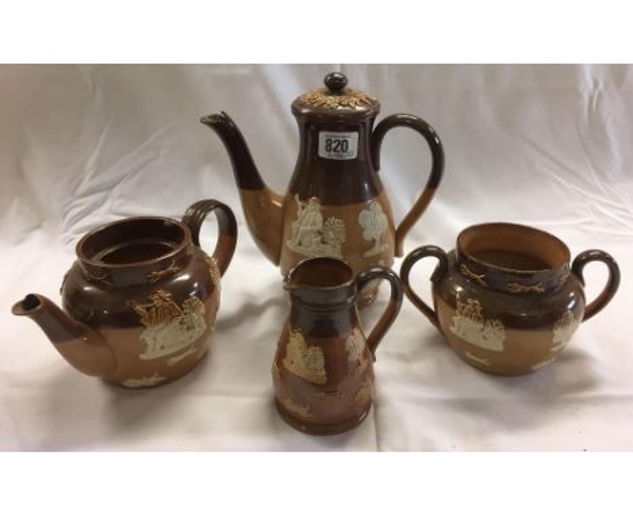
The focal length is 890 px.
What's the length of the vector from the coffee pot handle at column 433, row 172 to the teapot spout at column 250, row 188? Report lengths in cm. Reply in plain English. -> The coffee pot handle at column 433, row 172 and the teapot spout at column 250, row 188 are 17.0 cm apart.
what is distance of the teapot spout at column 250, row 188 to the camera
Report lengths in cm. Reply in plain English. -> From the lens, the teapot spout at column 250, row 188 is about 83.1 cm away.
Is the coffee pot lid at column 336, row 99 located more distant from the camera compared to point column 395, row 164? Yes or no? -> no
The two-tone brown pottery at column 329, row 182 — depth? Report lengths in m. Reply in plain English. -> From the lens, the two-tone brown pottery at column 329, row 182 is about 0.782 m away.
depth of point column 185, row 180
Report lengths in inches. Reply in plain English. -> Looking through the camera, point column 185, row 180 is about 42.6 in away.
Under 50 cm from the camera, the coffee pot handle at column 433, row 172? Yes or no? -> no
